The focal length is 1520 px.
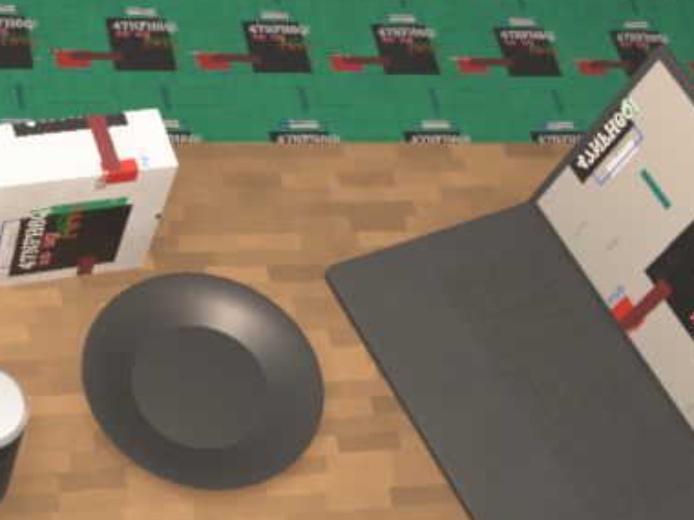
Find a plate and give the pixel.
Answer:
(203, 382)

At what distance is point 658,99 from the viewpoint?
1320mm

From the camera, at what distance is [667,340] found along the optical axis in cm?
135.8

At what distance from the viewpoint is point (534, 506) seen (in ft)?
4.16

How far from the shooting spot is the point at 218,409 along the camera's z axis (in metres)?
1.24

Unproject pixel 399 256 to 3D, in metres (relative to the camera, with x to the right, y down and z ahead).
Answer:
(0.046, -0.003, 1.372)

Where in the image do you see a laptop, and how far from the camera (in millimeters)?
(625, 347), 1393 millimeters

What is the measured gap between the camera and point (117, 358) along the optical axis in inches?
48.30

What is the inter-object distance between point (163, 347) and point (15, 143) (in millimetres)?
219

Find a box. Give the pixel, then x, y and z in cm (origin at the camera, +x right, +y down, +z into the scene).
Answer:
(24,201), at (-24.6, -4.5, 114.7)

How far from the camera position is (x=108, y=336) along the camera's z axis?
1230 mm

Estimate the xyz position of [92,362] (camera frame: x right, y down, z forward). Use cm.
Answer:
(-20.5, 8.2, 120.9)

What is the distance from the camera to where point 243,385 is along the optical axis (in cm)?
125.6

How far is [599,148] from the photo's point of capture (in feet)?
4.52
